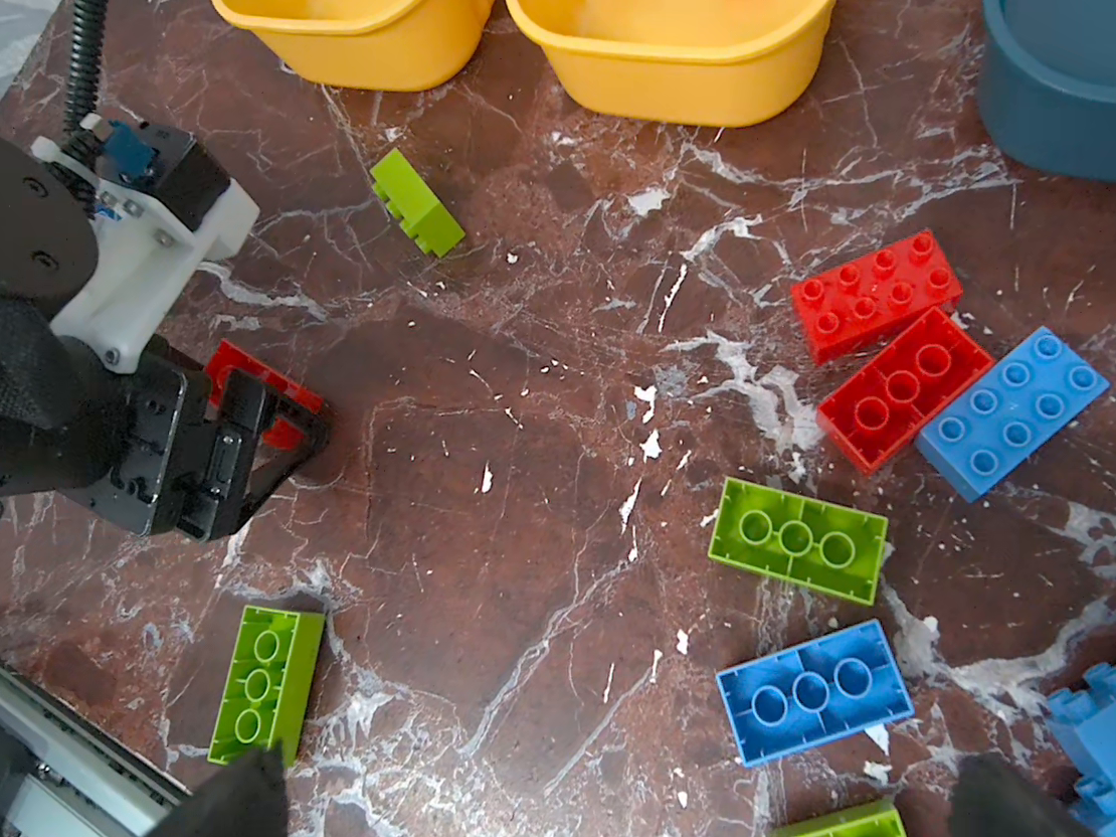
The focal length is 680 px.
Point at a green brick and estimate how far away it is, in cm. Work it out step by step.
Location: (797, 538)
Endpoints: (717, 520), (881, 563)
Size in pixels = sqrt((881 - 717)^2 + (563 - 520)^2) = 170 px
True size ≈ 6.5 cm
Distance from the camera = focal length * true size / size in pixels = 680 * 6.5 / 170 = 26.0 cm
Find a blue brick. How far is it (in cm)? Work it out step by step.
Location: (824, 689)
Endpoints: (730, 721), (896, 667)
Size in pixels = sqrt((896 - 730)^2 + (721 - 667)^2) = 175 px
True size ≈ 6.6 cm
Distance from the camera = focal length * true size / size in pixels = 680 * 6.6 / 175 = 25.6 cm
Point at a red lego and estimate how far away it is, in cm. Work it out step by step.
Location: (865, 300)
Endpoints: (804, 326), (949, 266)
Size in pixels = sqrt((949 - 804)^2 + (326 - 266)^2) = 157 px
True size ≈ 6.4 cm
Distance from the camera = focal length * true size / size in pixels = 680 * 6.4 / 157 = 27.7 cm
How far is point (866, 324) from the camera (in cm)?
29.1
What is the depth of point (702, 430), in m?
0.32
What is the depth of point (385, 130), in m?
0.42
